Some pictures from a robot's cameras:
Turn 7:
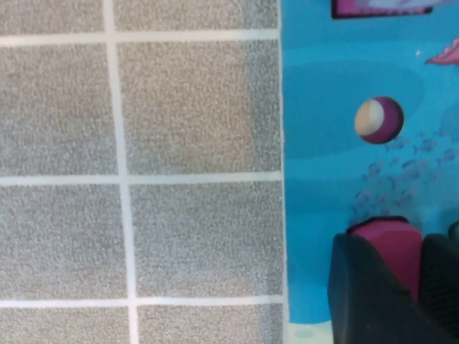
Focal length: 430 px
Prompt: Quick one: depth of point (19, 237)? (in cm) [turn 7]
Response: 13.1 cm

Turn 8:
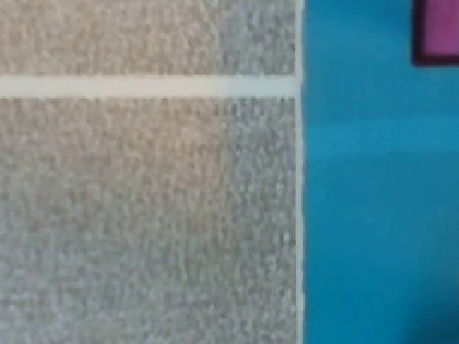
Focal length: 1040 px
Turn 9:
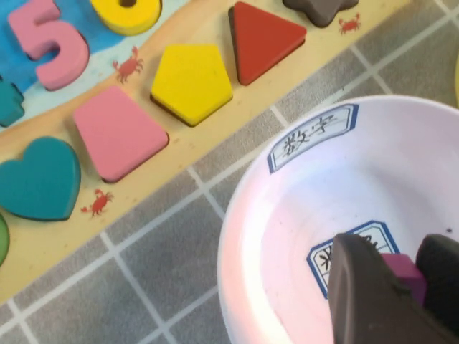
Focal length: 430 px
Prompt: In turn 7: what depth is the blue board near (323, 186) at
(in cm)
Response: 11.9 cm

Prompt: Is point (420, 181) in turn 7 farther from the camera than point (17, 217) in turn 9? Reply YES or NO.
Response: NO

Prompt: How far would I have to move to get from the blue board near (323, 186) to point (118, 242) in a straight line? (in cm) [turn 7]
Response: 6.2 cm

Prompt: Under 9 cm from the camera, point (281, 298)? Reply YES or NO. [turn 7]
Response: NO

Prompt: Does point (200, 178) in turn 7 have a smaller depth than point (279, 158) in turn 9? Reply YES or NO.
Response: YES

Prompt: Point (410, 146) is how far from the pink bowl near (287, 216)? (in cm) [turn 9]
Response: 5.9 cm

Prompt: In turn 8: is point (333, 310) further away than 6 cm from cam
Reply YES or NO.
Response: YES

